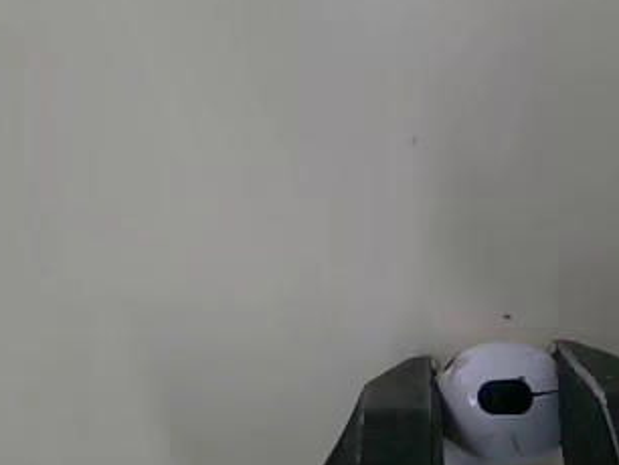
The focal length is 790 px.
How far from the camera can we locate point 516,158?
0.103 m

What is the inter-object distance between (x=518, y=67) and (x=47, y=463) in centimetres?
9.1

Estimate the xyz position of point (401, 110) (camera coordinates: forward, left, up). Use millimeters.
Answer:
(105, -12, 16)

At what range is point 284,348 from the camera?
11.4 centimetres

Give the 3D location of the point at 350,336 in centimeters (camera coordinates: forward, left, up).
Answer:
(11.2, -0.6, -1.5)

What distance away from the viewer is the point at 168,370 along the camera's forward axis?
0.389 ft

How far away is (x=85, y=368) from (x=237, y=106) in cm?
4.5

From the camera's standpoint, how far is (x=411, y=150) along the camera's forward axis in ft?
0.346

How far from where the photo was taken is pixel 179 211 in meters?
0.114

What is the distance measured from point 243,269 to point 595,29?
2.25 inches

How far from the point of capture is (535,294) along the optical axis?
0.349ft

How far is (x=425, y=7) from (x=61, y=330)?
69mm

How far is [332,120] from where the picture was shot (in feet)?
0.350

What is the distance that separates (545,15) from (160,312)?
6.7 cm

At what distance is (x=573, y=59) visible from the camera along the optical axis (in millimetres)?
100

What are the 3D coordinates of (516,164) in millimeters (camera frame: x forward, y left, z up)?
(103, -27, 9)

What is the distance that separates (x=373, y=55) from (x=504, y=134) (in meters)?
0.020

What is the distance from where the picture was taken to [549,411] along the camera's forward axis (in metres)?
0.091
